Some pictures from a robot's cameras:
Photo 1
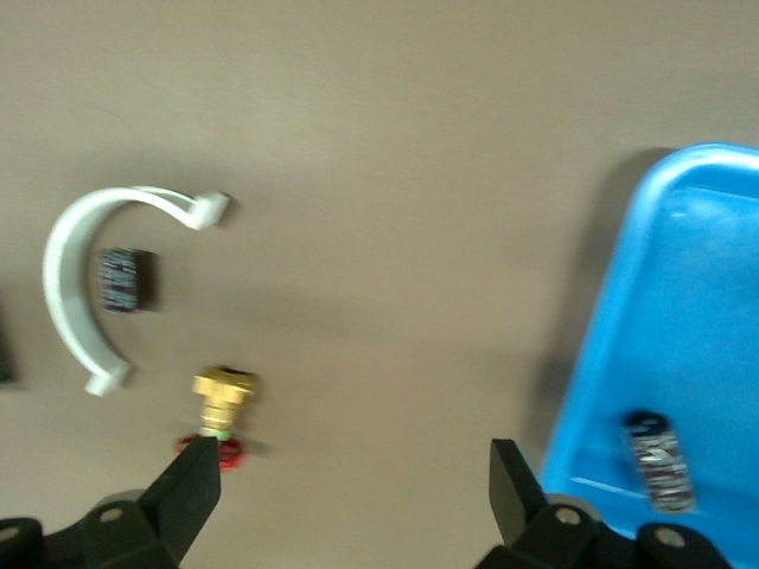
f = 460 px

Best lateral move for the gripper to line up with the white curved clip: left.
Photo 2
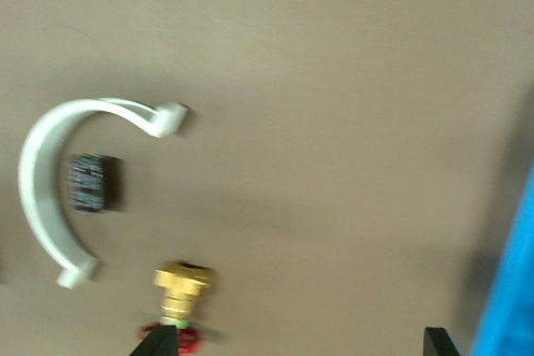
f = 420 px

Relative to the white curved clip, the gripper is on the right.
